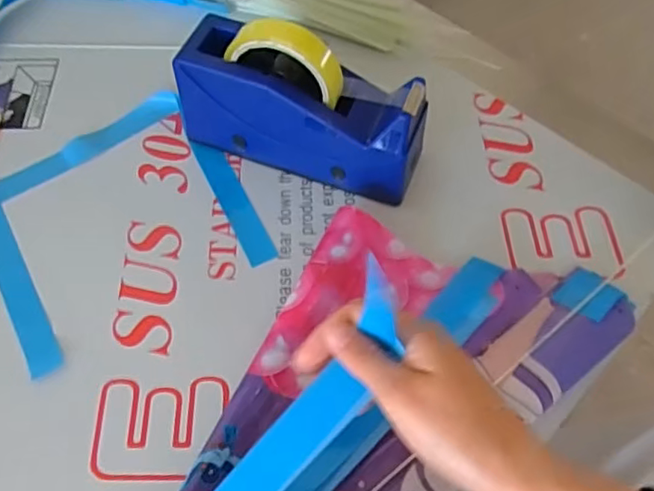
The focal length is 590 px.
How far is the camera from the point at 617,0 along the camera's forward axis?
137.5 cm

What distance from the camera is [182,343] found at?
447 mm

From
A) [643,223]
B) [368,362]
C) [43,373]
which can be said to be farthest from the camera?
[643,223]

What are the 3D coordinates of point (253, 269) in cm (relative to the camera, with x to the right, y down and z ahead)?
(-6.0, 1.9, 47.9)

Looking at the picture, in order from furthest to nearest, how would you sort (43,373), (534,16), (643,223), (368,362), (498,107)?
1. (534,16)
2. (498,107)
3. (643,223)
4. (43,373)
5. (368,362)

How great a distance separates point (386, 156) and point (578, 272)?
178 mm

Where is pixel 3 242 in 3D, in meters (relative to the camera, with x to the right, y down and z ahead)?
(-0.271, -0.002, 0.490)

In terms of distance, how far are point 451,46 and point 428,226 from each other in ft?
0.667

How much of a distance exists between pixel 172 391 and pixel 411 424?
215 millimetres

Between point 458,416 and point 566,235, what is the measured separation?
11.17 inches

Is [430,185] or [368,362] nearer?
[368,362]

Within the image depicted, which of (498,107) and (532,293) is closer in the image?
(532,293)

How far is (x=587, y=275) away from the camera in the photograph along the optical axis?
1.522 feet

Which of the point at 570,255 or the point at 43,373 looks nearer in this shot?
the point at 43,373

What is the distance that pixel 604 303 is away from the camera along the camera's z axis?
1.421ft

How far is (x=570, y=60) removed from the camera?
138.0 centimetres

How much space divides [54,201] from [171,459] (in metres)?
0.251

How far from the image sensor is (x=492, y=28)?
139.2 centimetres

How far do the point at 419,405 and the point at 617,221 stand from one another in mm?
315

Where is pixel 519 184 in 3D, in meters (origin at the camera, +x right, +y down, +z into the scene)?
(0.171, -0.054, 0.527)

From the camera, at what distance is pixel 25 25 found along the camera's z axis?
24.17 inches

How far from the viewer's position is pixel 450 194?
0.523m

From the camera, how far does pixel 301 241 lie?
49.4cm
